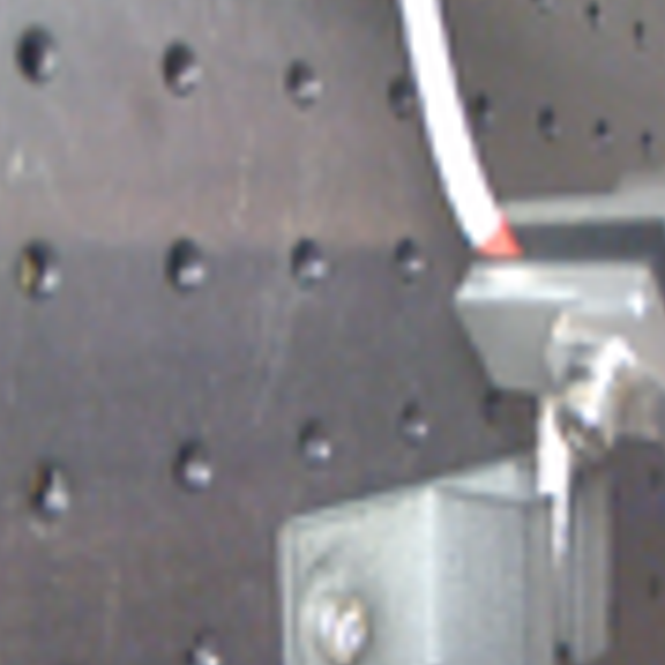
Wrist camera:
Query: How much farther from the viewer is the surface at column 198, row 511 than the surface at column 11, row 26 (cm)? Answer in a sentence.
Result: The surface at column 198, row 511 is farther from the camera than the surface at column 11, row 26 by 2.0 centimeters.
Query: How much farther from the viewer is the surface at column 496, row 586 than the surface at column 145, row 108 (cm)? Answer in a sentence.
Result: The surface at column 496, row 586 is farther from the camera than the surface at column 145, row 108 by 2.1 centimeters.
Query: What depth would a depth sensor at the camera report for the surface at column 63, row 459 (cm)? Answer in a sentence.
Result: The camera sees the surface at column 63, row 459 at a depth of 11.7 centimeters.
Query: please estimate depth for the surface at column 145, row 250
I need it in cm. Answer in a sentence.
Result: The estimated depth of the surface at column 145, row 250 from the camera is 12.5 centimeters.
